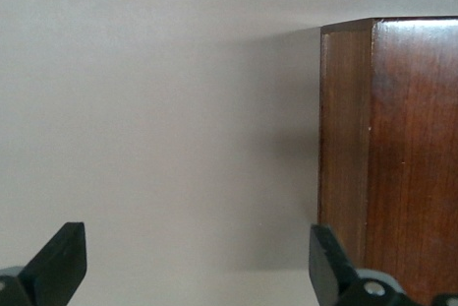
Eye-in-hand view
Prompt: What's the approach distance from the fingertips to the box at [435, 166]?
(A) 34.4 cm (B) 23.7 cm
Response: B

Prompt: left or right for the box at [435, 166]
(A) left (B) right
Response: B

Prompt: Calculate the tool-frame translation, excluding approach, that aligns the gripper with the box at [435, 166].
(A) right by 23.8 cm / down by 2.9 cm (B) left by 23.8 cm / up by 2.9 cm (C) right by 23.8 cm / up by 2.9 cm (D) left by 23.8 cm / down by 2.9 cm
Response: A

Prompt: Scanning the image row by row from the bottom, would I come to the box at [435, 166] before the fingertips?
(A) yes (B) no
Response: B

